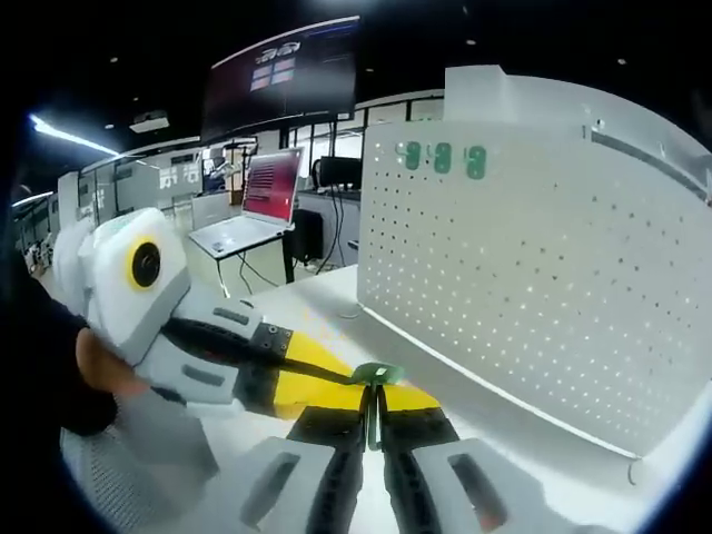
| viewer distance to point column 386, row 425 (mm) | 67 |
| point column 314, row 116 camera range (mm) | 497 |
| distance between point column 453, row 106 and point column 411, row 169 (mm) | 2823 |
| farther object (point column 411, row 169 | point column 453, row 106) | point column 453, row 106 |
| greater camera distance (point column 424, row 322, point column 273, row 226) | point column 273, row 226 |
